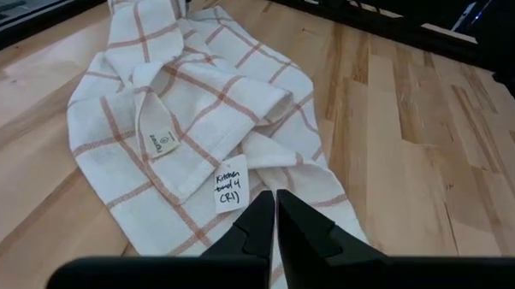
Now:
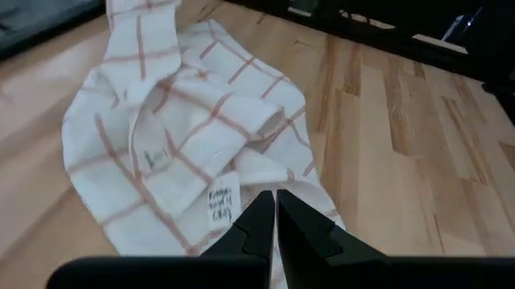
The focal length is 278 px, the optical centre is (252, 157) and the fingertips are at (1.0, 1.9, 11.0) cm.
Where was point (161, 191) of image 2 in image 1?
[168, 174]
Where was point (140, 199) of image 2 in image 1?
[147, 182]
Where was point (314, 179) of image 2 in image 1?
[323, 163]
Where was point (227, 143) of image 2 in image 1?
[235, 127]
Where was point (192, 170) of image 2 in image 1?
[200, 153]
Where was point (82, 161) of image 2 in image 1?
[88, 143]
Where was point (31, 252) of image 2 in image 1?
[37, 231]
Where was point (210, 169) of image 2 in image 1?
[217, 153]
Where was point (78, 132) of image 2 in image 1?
[83, 115]
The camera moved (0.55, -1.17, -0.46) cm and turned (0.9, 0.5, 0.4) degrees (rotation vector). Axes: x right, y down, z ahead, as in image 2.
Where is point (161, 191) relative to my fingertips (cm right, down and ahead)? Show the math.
In image 1: (168, 174)
Lens distortion: small
Corrected for the turn = (168, 174) rotated by (-0.9, -0.5, -0.4) degrees = (165, 179)
Shift in y = 179 - 191 = -12 px
Pixels from centre = 179 - 157 = 22 px
Depth = (focal length * move down - pixels from centre * move ahead) / shift = (278 * (-1.17) - 22 * (-0.46)) / (-12) = (-325.26 - (-10.12)) / (-12) = -315.14 / (-12) = 26.3 cm
Right of the camera = (x - centre x) * depth / focal length = (161 - 252) * 26.3 / 278 = -8.6 cm
Down from the camera = (y - centre y) * depth / focal length = (191 - 157) * 26.3 / 278 = 3.2 cm
From the fingertips = (right, down, depth) - fingertips = (-8.6, 3.2, 26.3) - (1.0, 1.9, 11.0) = (-9.6, 1.3, 15.3) cm
If I closed now, would that point be between the fingertips? no
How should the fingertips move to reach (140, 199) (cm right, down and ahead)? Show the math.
In image 1: (147, 182)
Lens distortion: small
Corrected for the turn = (147, 182) rotated by (-0.9, -0.5, -0.4) degrees = (144, 187)
Shift in y = 187 - 199 = -12 px
Pixels from centre = 187 - 157 = 30 px
Depth = (focal length * move down - pixels from centre * move ahead) / shift = (278 * (-1.17) - 30 * (-0.46)) / (-12) = (-325.26 - (-13.8)) / (-12) = -311.46 / (-12) = 26.0 cm
Right of the camera = (x - centre x) * depth / focal length = (140 - 252) * 26.0 / 278 = -10.5 cm
Down from the camera = (y - centre y) * depth / focal length = (199 - 157) * 26.0 / 278 = 3.9 cm
From the fingertips = (right, down, depth) - fingertips = (-10.5, 3.9, 26.0) - (1.0, 1.9, 11.0) = (-11.5, 2.0, 15.0) cm
If I closed now, would that point be between the fingertips? no
